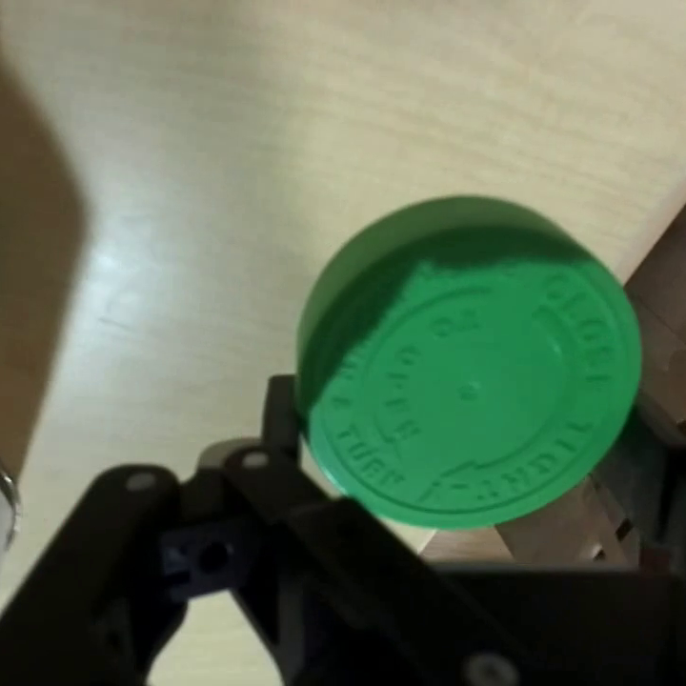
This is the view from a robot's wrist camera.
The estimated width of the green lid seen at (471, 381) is 7 cm.
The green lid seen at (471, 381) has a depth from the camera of 14 cm.
